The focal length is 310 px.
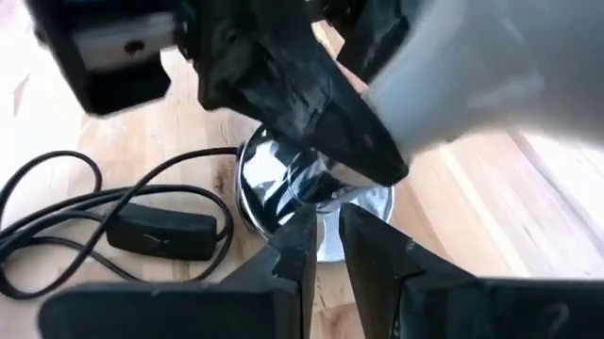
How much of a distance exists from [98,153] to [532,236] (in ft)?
1.012

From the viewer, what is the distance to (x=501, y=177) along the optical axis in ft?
0.781

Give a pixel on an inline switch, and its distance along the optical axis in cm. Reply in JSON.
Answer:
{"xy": [161, 226], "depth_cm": 16.5}

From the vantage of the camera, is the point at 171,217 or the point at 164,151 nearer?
the point at 171,217

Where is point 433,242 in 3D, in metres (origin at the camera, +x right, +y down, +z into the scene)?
(0.086, 0.047, 0.202)

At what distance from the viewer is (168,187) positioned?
0.197 metres

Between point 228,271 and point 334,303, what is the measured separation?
0.063 m

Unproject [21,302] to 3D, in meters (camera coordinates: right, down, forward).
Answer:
(-0.146, 0.069, 0.159)

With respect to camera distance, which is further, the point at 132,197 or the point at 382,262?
the point at 132,197

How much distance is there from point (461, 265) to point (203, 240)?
158 mm

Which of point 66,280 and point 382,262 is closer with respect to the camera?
point 382,262

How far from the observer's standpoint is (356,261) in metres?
0.088

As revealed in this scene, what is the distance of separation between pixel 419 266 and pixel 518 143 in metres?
0.256

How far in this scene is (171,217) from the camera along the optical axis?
0.170 metres

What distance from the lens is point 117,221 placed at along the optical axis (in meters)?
0.165

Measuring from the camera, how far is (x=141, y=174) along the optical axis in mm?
211

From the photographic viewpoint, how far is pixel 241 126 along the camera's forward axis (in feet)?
0.795

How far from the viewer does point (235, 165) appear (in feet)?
0.729
